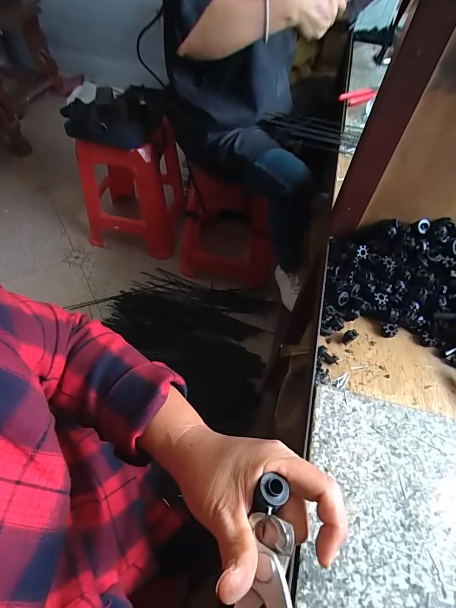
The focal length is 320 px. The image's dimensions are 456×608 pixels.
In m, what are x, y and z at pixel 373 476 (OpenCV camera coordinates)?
(0.133, 0.158, 0.295)

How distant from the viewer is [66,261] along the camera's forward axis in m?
1.534

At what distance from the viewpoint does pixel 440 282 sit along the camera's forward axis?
418mm

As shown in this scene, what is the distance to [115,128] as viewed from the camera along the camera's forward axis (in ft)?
3.818

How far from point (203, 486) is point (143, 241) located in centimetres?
152.3

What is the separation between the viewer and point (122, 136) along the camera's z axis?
1178 mm

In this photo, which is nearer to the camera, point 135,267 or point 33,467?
point 33,467

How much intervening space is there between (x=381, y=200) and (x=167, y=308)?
105.8cm

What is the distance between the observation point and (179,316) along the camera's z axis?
53.45 inches

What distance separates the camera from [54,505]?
209 millimetres

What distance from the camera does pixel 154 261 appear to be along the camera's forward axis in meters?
1.563

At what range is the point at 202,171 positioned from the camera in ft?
3.751

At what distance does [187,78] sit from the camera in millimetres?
736

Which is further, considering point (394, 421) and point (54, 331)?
point (394, 421)

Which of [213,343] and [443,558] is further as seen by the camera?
[213,343]

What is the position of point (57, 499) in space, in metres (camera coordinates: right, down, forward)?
(-0.112, 0.127, 0.210)

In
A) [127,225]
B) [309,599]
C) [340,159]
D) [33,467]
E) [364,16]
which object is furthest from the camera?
[127,225]

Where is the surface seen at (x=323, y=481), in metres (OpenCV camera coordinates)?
(0.059, 0.109, 0.197)

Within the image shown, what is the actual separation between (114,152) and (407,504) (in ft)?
4.441

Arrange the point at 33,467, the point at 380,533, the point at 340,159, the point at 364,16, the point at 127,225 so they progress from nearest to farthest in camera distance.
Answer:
1. the point at 33,467
2. the point at 380,533
3. the point at 340,159
4. the point at 364,16
5. the point at 127,225

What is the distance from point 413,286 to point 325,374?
17.1 cm

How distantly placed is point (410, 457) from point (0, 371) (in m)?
0.348

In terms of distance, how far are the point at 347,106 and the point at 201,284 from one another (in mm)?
899
